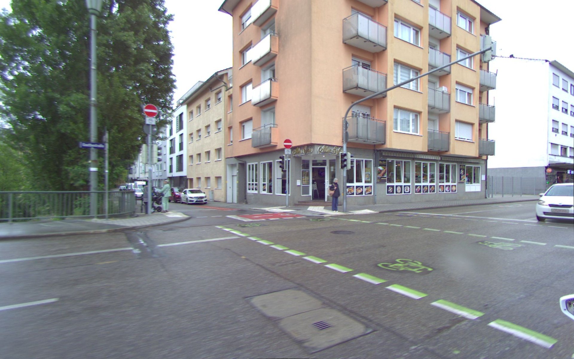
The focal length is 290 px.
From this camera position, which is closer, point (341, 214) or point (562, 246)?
point (562, 246)

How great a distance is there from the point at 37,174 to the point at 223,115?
16185 mm

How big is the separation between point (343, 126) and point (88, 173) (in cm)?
1253

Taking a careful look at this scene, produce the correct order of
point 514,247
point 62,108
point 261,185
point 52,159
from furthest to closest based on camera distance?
point 261,185 → point 52,159 → point 62,108 → point 514,247

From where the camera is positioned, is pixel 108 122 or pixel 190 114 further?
pixel 190 114

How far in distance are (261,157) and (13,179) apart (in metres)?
22.9

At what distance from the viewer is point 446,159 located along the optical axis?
25073 mm

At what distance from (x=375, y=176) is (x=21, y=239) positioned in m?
17.7

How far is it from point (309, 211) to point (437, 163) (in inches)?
766

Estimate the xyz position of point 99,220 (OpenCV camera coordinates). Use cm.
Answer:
(-656, 127, 1018)

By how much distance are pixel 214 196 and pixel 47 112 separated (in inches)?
697

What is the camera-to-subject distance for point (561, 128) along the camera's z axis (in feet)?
136

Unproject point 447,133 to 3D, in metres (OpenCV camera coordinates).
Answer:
(12.44, -3.63, 23.16)

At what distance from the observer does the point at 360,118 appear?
1752 centimetres

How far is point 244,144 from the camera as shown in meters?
23.6

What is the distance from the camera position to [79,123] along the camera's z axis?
42.9ft

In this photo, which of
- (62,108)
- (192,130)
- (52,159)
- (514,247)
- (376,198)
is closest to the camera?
(514,247)

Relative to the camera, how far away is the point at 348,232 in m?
8.59

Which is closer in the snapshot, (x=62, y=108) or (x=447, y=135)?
(x=62, y=108)

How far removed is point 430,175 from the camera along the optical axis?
24.1m

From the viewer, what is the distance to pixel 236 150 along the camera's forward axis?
2495 centimetres

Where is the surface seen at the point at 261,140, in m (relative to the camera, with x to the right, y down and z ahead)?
(-1.93, -2.70, 20.27)

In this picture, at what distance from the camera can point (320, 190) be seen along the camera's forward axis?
21.9 metres
